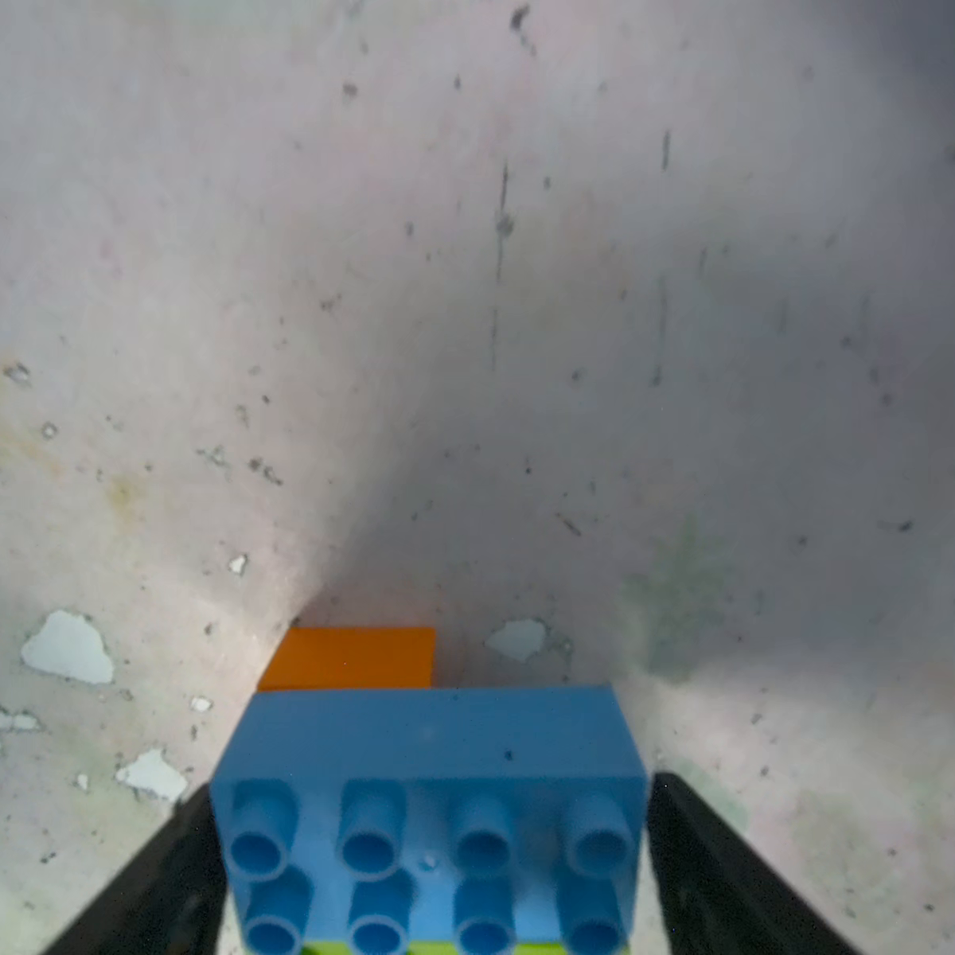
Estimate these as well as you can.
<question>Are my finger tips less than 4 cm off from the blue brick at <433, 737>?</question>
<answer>Yes.</answer>
